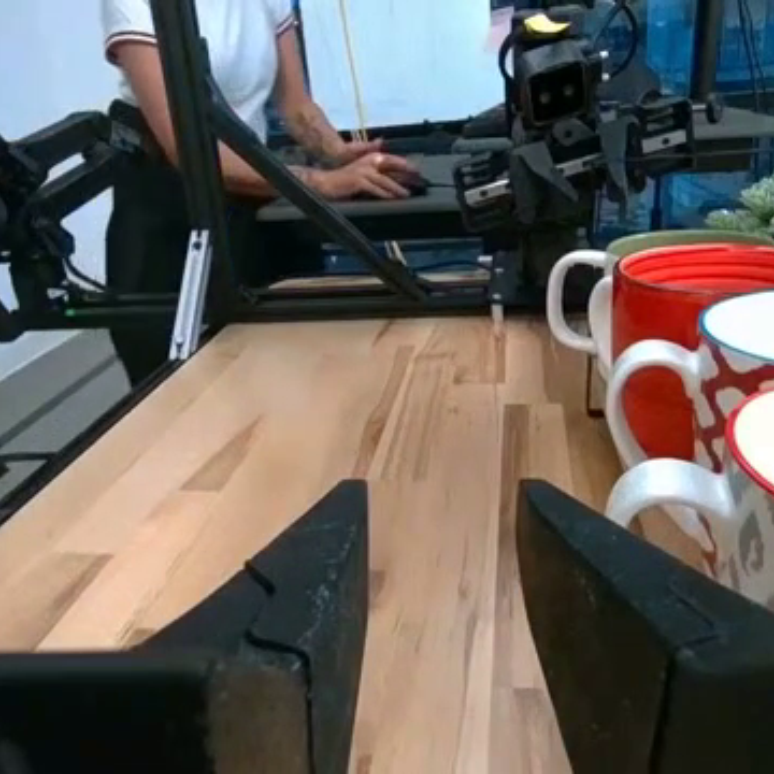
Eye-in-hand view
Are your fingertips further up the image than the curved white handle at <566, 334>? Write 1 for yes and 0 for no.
0.

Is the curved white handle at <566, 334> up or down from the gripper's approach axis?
Move down.

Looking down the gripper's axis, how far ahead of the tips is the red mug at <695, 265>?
Still 24.5 cm.

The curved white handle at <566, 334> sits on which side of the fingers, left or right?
The curved white handle at <566, 334>? right.

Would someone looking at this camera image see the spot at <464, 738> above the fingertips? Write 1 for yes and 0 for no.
0.

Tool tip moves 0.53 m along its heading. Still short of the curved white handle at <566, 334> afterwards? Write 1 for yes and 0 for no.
0

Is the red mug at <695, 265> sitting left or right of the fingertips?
The answer is right.

